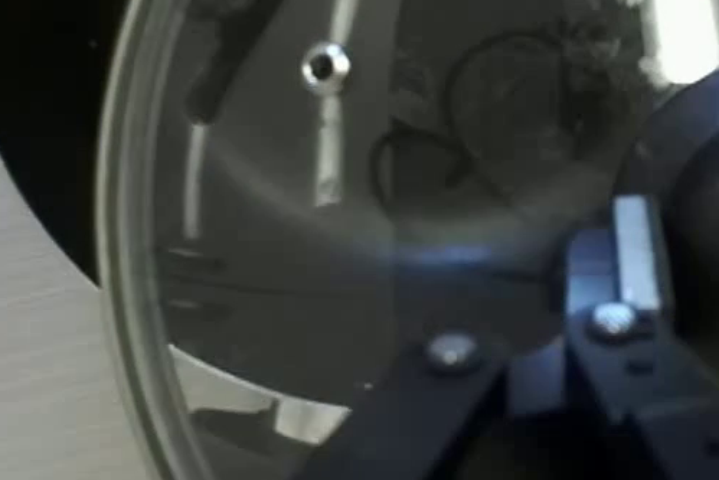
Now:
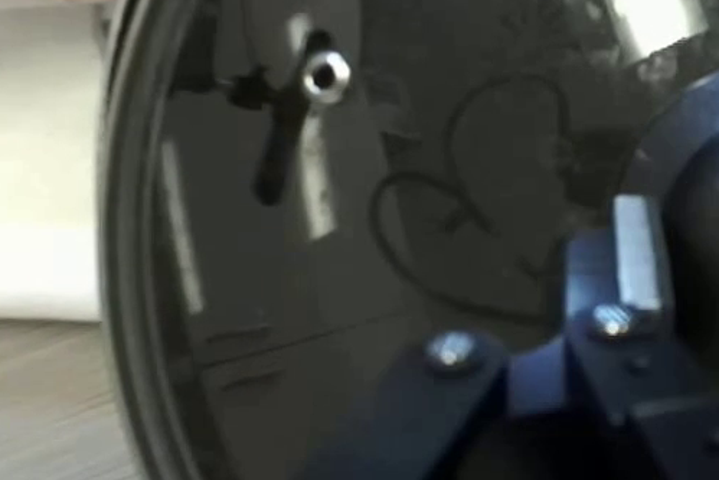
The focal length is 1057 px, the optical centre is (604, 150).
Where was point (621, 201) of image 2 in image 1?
moved
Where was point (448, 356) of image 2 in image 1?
on the gripper
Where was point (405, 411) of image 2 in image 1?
on the gripper
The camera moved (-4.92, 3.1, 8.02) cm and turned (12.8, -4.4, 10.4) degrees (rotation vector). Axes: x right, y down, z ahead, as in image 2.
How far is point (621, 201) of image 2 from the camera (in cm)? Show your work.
Same point in image 1: it moved, so can't triangulate
Estimated depth ≈ 16.0 cm
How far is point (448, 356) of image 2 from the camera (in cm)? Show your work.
Same point in image 1: it moves with the camera, so can't triangulate
Estimated depth ≈ 11.5 cm
